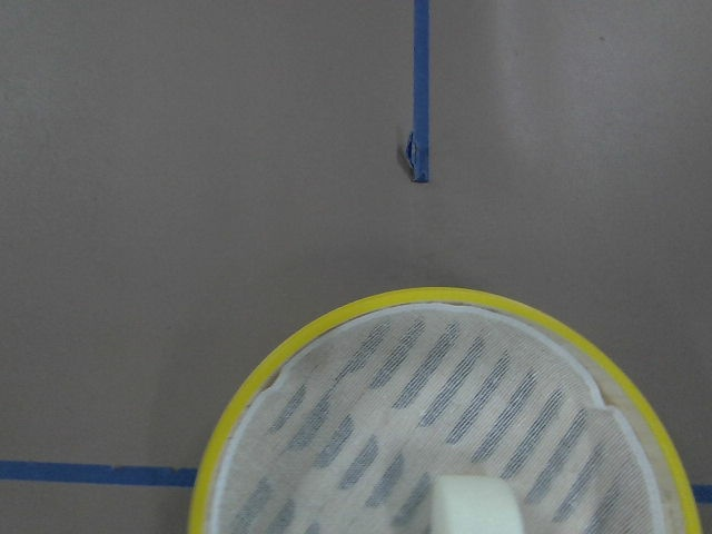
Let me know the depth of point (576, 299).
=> 30.2 cm.
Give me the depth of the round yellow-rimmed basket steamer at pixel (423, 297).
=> 24.2 cm.
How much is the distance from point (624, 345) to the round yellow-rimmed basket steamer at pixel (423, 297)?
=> 13.8 cm.
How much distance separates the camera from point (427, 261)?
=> 30.6 cm.
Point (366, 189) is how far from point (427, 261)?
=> 5.8 cm.
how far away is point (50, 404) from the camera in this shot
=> 28.8 cm.
